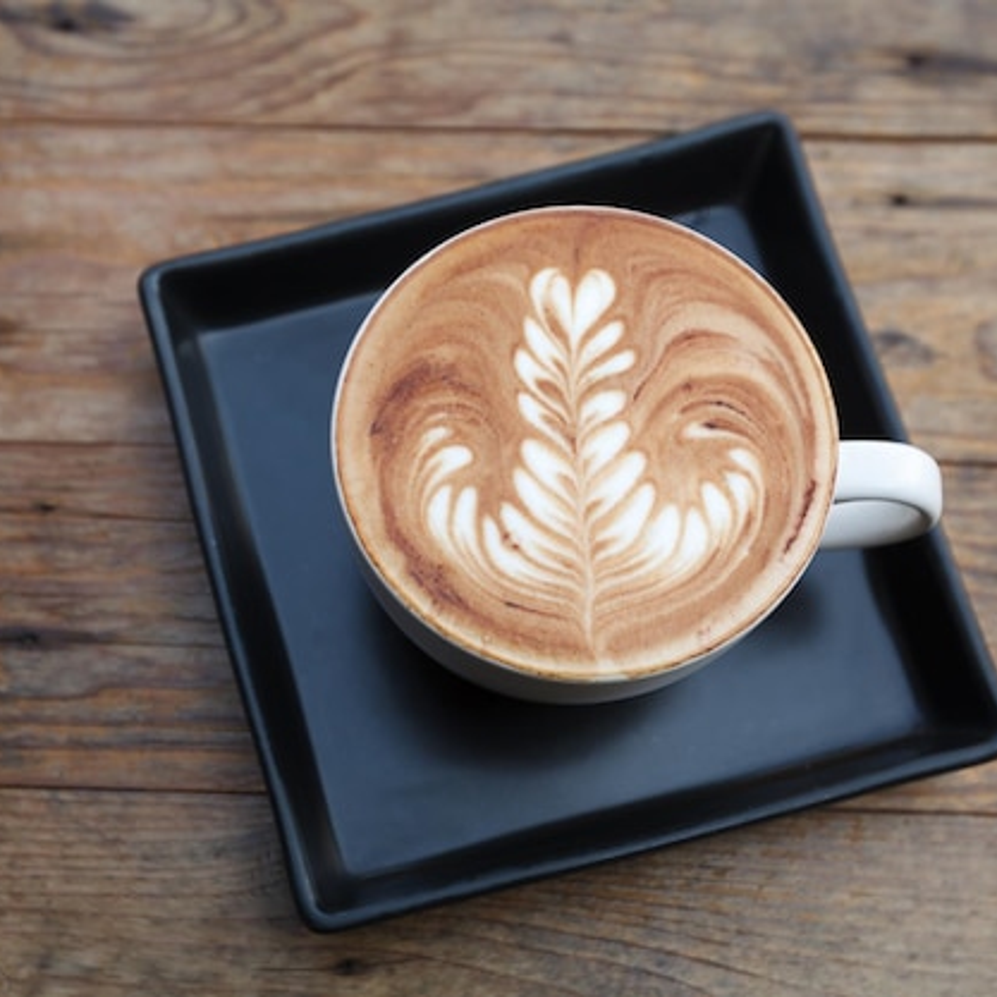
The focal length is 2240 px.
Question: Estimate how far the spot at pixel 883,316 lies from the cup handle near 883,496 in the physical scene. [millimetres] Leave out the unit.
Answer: 104

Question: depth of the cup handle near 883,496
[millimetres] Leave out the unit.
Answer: 444

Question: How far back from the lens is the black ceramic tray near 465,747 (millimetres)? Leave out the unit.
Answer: 485

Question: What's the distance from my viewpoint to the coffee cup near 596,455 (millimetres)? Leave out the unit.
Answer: 449

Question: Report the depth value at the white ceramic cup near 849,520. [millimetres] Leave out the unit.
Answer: 456

